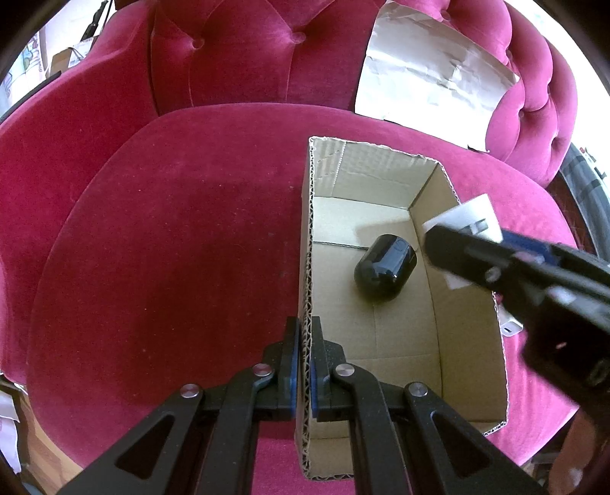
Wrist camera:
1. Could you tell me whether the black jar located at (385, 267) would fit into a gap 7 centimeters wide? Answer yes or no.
yes
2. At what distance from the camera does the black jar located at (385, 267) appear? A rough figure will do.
around 6 inches
